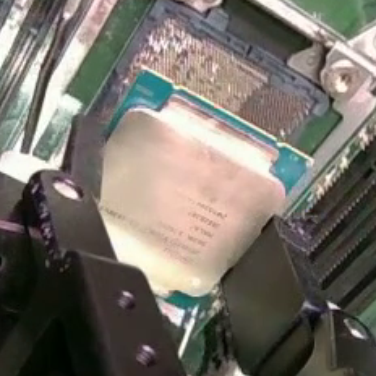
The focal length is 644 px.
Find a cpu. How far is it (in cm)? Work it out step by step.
Location: (191, 190)
Opposite edges: (102, 148), (255, 236)
Size in pixels = √((255 − 102)² + (236 − 148)²) = 177 px
True size ≈ 4.2 cm
Depth = focal length × true size ÷ size in pixels = 644 × 4.2 ÷ 177 = 15.3 cm
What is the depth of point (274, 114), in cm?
16.5
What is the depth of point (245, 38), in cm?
15.6
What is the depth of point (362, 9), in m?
0.152
